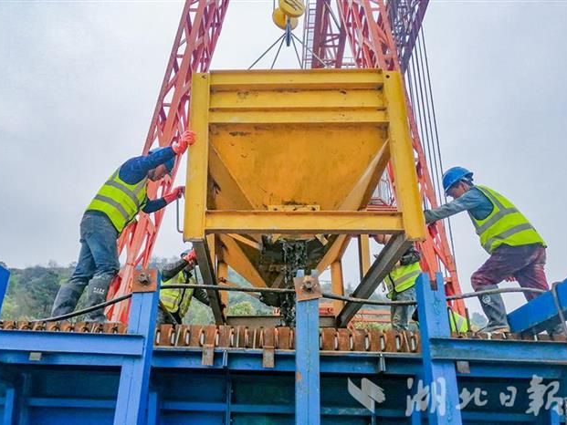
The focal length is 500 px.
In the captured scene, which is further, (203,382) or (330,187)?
(330,187)

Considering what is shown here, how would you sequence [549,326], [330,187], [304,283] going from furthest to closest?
[330,187]
[549,326]
[304,283]

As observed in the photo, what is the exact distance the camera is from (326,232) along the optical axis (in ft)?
12.0

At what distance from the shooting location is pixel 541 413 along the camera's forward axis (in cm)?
324

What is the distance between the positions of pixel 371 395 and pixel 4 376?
2.29 m

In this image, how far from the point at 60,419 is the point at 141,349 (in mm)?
1064

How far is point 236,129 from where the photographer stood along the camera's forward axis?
403 cm

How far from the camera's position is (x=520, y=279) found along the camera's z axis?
175 inches

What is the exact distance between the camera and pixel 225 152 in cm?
415

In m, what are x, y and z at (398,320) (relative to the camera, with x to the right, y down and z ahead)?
(1.31, 1.24, 5.68)

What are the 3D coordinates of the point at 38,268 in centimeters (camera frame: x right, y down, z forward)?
(-2801, 643, 5673)

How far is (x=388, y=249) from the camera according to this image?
155 inches

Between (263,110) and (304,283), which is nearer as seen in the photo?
(304,283)

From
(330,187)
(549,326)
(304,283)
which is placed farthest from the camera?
(330,187)

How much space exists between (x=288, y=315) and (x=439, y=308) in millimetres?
1958

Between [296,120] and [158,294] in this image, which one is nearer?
[158,294]

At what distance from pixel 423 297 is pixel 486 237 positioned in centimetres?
196

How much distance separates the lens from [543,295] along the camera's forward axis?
3.26 metres

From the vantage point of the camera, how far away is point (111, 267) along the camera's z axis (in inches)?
180

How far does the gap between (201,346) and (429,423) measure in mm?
1416

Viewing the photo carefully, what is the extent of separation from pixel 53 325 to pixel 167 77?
263 inches

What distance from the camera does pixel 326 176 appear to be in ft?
14.5

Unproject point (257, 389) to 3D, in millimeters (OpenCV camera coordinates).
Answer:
(-178, 1192, 3337)
